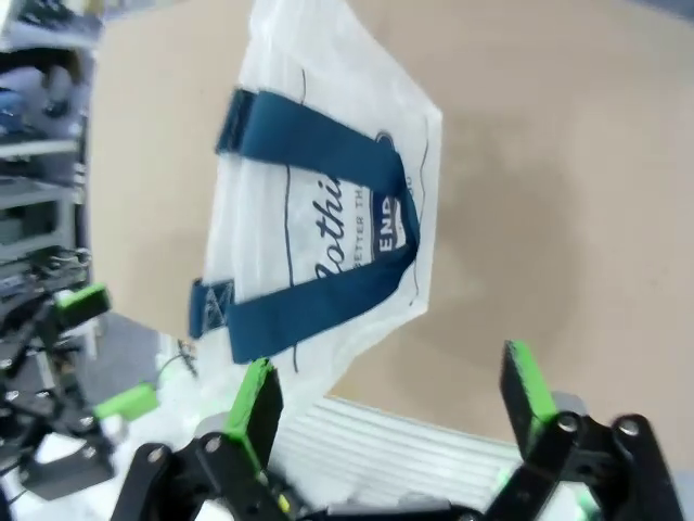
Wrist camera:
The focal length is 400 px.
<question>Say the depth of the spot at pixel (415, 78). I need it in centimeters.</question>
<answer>It's roughly 43.7 cm from the lens.</answer>
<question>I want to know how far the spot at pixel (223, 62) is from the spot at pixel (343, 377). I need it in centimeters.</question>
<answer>51.0 cm</answer>
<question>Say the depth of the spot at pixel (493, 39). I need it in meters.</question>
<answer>Approximately 0.388 m.</answer>
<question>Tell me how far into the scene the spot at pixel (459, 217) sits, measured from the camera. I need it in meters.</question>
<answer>It's 0.446 m away.</answer>
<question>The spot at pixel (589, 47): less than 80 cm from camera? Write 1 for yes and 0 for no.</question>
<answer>1</answer>
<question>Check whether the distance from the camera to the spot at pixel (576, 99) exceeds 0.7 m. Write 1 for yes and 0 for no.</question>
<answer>0</answer>
